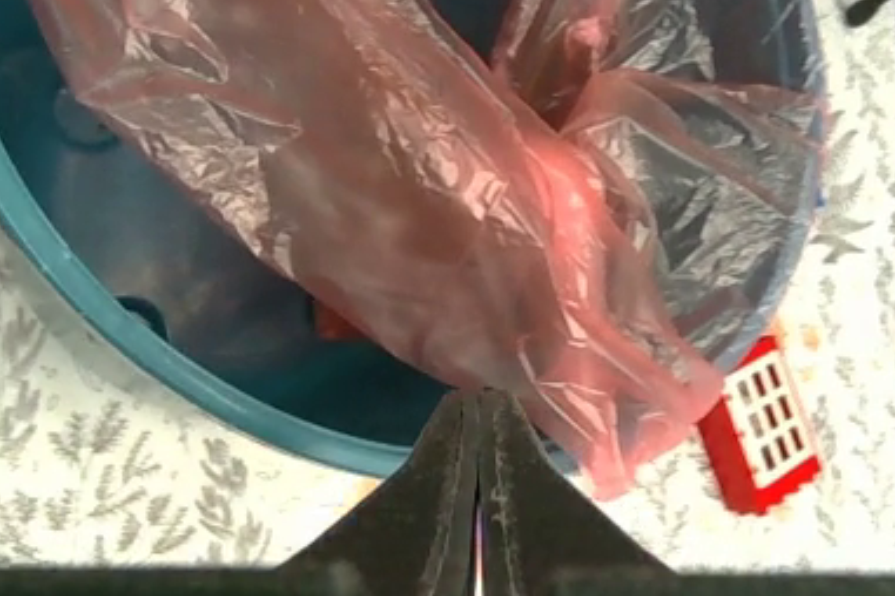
Should the jaws be shifted right to match up with the trash bag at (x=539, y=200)? Answer yes or no. Answer: Yes.
how far in front of the tool tip is the trash bag, along the approach Answer: Roughly 73mm.
